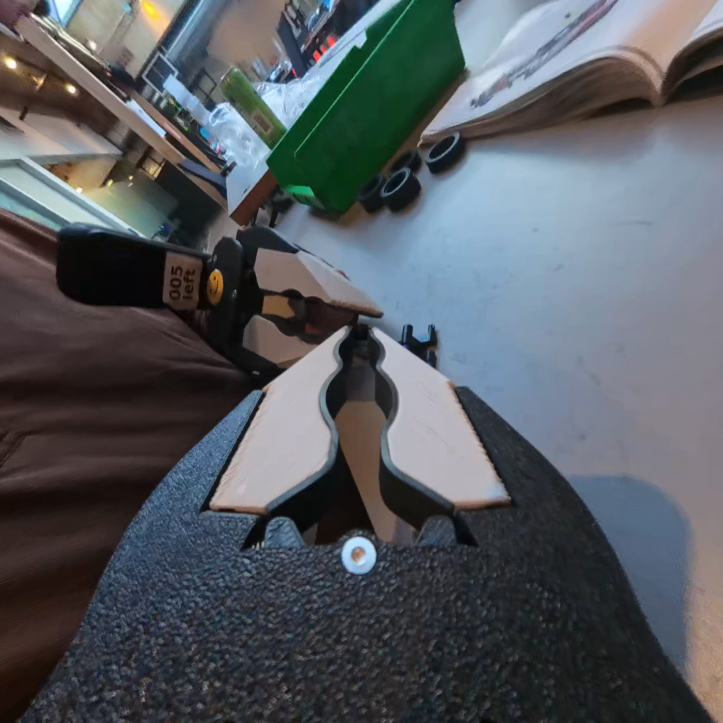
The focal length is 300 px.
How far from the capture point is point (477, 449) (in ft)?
0.250

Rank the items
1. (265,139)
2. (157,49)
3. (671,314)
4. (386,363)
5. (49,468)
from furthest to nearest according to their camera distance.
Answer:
(157,49) > (265,139) > (49,468) > (671,314) > (386,363)

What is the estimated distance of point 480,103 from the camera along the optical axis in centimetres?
31.6

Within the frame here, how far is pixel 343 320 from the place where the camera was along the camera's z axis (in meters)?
0.211

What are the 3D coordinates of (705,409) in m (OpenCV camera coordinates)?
(0.134, 0.019, 0.119)

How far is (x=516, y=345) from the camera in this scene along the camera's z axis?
0.182 metres

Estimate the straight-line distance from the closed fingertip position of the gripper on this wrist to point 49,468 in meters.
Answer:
0.193

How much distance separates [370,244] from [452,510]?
0.346 meters

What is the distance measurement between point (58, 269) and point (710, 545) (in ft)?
1.016

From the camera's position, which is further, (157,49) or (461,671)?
(157,49)

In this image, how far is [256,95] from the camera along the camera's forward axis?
62.1cm

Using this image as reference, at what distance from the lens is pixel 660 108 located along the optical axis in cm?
19.7

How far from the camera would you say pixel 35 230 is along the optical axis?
259 millimetres

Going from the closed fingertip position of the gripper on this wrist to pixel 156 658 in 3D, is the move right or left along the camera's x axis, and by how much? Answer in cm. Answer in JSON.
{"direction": "left", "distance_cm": 2.7}

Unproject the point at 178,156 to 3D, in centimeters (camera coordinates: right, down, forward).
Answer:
(-255.5, -287.1, 424.0)

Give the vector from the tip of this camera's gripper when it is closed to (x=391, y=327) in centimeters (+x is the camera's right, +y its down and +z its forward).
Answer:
(2.7, -1.6, 11.2)

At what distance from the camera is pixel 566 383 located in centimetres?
15.5

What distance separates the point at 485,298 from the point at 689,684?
0.188 m

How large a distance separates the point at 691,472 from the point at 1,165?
19.169 ft

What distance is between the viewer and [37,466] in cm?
17.0

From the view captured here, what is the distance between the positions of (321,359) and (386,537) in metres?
0.126

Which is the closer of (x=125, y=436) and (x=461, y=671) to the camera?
(x=461, y=671)

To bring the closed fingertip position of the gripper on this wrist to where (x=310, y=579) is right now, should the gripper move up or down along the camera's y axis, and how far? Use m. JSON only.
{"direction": "down", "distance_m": 0.049}

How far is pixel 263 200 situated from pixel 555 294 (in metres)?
0.672

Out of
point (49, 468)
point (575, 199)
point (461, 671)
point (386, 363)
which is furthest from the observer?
point (575, 199)

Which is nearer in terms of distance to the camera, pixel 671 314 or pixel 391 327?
pixel 671 314

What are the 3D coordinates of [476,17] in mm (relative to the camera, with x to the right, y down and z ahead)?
(188, -563, 497)
